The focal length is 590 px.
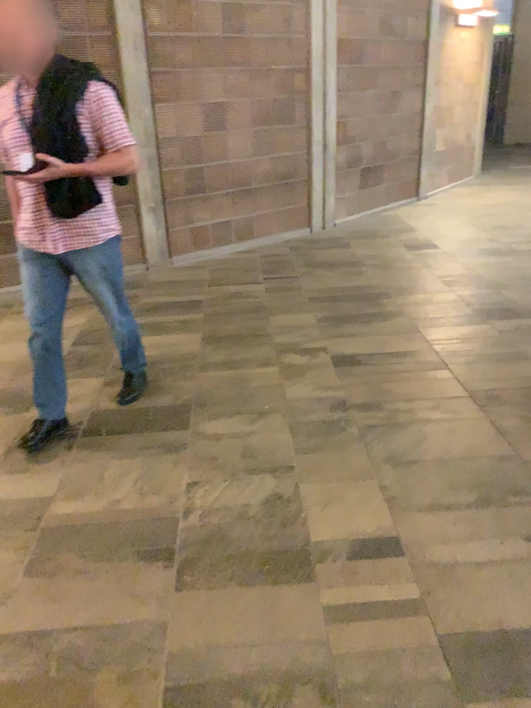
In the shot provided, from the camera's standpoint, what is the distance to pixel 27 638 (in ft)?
5.54

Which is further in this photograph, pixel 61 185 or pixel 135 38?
pixel 135 38

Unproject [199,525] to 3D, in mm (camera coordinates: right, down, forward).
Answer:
(-234, 642, 2102)

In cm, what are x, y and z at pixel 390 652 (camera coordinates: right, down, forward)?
(34, 83, 160)

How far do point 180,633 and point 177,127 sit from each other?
13.9ft

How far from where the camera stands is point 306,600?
5.83 ft

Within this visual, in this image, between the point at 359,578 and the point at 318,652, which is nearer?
the point at 318,652

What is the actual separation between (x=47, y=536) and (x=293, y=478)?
3.05 feet

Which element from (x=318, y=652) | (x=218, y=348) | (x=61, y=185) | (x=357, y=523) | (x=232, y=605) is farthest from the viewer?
(x=218, y=348)

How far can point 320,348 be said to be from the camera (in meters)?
3.46

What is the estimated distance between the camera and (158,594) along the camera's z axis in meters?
1.82

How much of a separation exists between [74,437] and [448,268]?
336 cm

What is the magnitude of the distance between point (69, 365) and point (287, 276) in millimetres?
2061

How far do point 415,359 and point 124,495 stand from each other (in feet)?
5.85

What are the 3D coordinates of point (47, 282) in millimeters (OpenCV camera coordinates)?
(-937, -277, 2531)

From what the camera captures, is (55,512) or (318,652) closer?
(318,652)

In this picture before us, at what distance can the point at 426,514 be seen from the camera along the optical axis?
210 cm

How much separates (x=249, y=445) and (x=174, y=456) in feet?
1.06

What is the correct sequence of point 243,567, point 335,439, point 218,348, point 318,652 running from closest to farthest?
point 318,652
point 243,567
point 335,439
point 218,348

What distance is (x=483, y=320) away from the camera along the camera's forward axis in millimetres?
3717

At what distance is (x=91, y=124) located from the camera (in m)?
2.30

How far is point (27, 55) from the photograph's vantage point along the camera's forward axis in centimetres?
221

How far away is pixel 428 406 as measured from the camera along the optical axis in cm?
281
